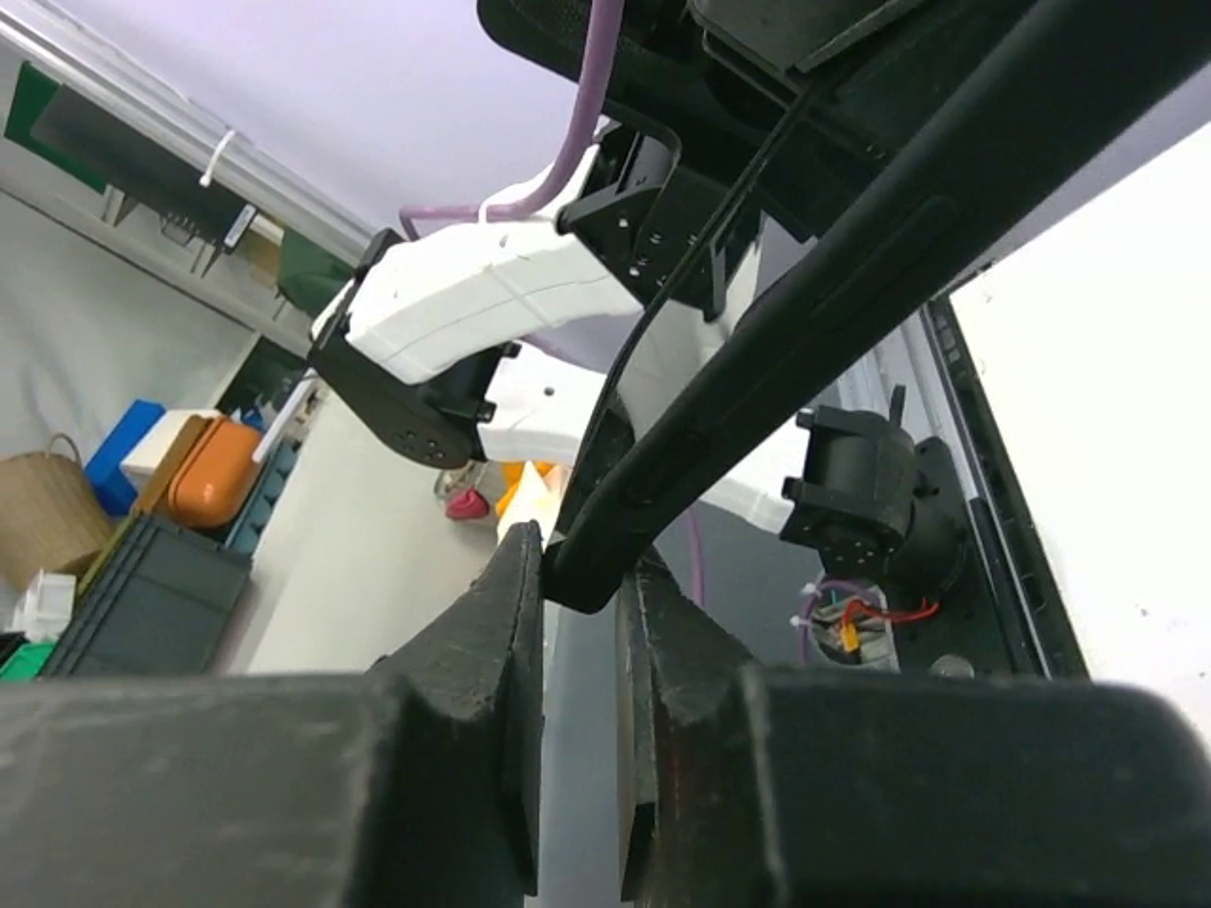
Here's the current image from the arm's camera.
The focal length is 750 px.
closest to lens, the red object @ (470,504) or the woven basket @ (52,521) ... woven basket
